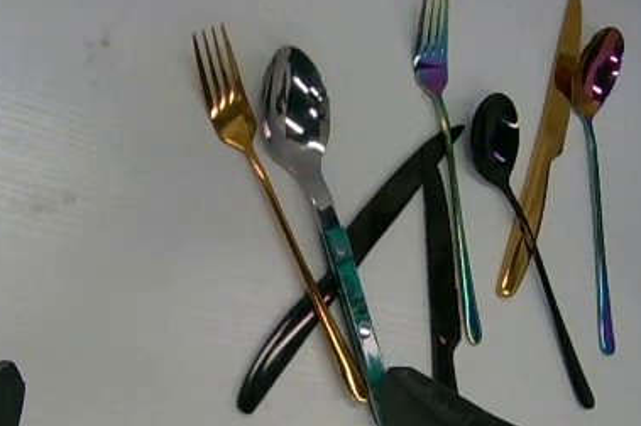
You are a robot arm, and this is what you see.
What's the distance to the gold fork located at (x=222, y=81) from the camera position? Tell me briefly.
Roughly 344 millimeters.
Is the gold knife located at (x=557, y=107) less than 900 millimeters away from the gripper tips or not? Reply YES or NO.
YES
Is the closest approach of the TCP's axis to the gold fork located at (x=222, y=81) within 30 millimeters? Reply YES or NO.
NO
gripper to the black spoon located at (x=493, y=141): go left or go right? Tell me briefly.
Right!
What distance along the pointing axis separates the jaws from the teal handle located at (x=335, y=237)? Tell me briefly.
Around 170 millimeters to go.
